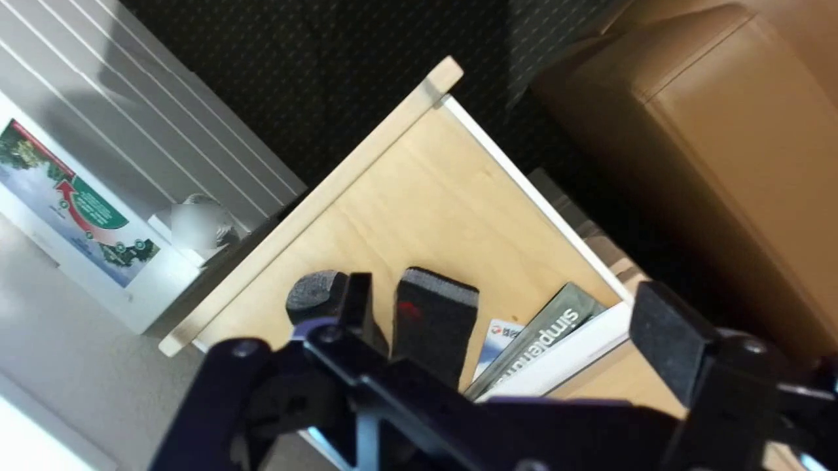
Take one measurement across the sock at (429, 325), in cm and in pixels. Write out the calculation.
Physical size ≈ 6.8 cm
Opposite edges: (394, 317), (469, 336)
Size in the image = √((469 − 394)² + (336 − 317)²) = 77 px
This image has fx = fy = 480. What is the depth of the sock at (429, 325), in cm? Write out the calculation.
Distance from the camera = focal length × physical size / size in the image = 480 × 6.8 / 77 = 42.4 cm
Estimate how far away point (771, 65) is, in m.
0.352
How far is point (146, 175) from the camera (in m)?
0.611
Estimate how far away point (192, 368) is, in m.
0.643
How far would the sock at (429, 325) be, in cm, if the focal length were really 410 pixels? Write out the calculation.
Distance from the camera = focal length × physical size / size in the image = 410 × 6.8 / 77 = 36.2 cm
